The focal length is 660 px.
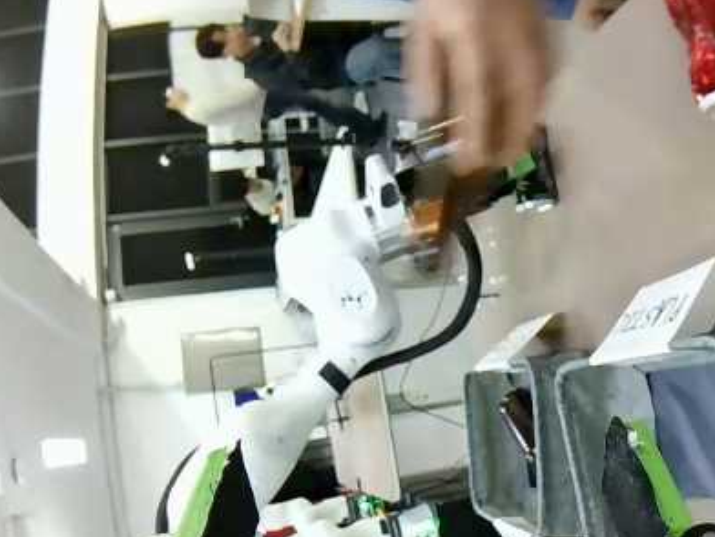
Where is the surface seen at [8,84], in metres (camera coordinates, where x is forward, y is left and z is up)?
(4.729, 2.807, 1.478)

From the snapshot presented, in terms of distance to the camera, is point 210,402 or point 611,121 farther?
point 210,402

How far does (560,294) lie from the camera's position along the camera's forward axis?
0.844 meters

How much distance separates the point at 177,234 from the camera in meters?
5.418

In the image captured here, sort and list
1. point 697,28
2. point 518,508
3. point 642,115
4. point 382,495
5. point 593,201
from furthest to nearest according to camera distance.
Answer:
point 382,495 > point 518,508 > point 593,201 > point 642,115 > point 697,28

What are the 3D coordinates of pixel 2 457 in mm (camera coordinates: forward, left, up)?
(2798, 1706, -879)

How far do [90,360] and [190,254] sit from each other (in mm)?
1218

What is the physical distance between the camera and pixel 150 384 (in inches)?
199.25

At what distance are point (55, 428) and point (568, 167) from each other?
11.997 feet

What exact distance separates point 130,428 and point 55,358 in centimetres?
126.2

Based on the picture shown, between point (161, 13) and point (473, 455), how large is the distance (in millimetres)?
4912

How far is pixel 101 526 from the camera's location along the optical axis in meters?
4.110

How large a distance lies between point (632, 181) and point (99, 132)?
5294 mm

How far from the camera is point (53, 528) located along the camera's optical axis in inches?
126.73

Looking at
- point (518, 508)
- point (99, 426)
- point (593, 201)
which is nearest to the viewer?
point (593, 201)

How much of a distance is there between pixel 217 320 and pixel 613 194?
4796mm

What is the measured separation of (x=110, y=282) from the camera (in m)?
5.269

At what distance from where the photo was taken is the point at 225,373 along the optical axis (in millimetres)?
5135

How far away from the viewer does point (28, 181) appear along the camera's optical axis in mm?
4787

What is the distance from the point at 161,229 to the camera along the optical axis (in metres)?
5.407

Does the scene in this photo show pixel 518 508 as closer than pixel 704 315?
No

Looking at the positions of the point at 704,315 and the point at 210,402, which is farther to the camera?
the point at 210,402

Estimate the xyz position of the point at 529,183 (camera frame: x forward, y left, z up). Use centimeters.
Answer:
(82.2, -21.7, 10.8)
